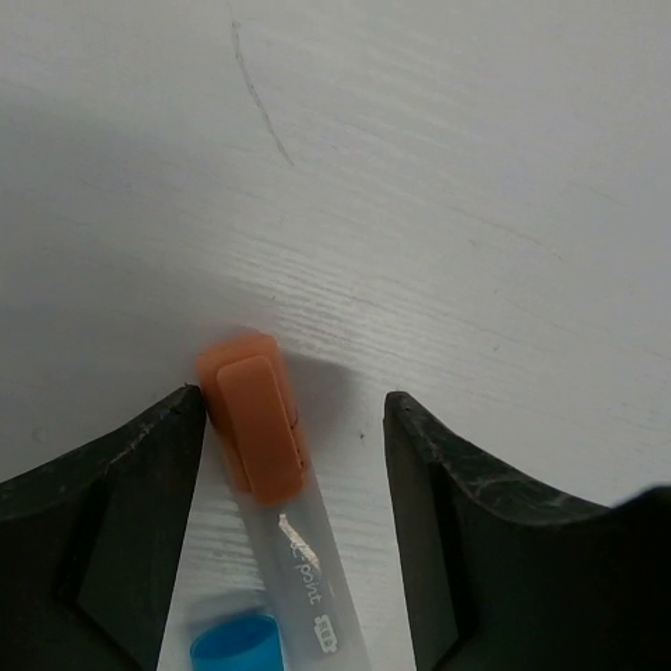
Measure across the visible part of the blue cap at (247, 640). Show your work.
Actual size ≈ 2.6 cm
Endpoints: (193, 640), (281, 640)
Size in pixels = 281 - 193 = 88 px
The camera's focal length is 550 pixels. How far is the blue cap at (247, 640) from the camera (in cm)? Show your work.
Depth = focal length * actual size / size in pixels = 550 * 2.6 / 88 = 16.2 cm
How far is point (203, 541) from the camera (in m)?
0.16
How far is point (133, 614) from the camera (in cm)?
9.6
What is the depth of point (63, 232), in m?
0.14
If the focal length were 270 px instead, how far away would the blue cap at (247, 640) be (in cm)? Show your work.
Depth = focal length * actual size / size in pixels = 270 * 2.6 / 88 = 8.0 cm
